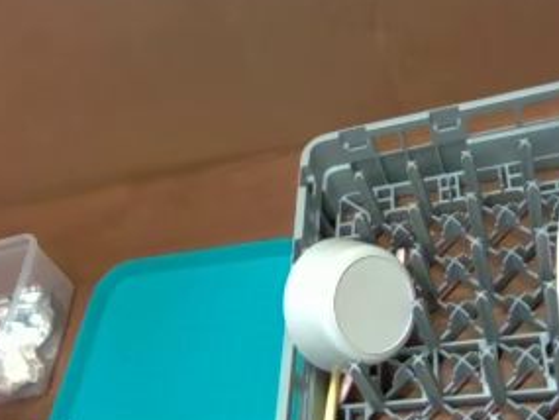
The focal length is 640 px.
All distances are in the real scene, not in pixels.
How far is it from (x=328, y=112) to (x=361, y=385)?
387 millimetres

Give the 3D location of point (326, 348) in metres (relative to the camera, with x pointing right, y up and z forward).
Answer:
(0.038, -0.112, 0.507)

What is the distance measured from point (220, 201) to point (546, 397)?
0.477m

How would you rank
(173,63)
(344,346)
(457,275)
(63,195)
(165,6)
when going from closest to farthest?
(344,346)
(457,275)
(165,6)
(173,63)
(63,195)

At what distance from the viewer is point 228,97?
806mm

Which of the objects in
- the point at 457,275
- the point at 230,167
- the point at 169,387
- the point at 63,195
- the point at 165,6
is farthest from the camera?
the point at 63,195

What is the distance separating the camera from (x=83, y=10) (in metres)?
0.743

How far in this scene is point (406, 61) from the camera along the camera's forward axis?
0.728 m

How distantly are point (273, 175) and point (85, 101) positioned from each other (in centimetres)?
26.5

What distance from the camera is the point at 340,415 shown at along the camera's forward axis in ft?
1.840

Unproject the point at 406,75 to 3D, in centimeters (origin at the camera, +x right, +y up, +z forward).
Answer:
(14.7, 15.3, 74.2)

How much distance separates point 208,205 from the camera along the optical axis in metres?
0.846

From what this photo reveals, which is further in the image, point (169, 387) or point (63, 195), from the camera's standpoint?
point (63, 195)

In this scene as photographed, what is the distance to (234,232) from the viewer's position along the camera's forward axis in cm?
79.3

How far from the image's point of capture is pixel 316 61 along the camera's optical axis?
29.40 inches

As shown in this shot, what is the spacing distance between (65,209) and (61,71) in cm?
23.5

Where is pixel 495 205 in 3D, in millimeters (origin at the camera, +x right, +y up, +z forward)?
(219, 5, 639)

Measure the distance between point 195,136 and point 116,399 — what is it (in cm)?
36.1

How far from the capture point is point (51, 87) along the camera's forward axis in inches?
33.18

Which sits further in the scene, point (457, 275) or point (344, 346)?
point (457, 275)

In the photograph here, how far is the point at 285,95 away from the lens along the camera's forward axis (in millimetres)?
789

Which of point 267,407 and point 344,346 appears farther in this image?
point 267,407

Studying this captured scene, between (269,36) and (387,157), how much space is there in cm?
19.2
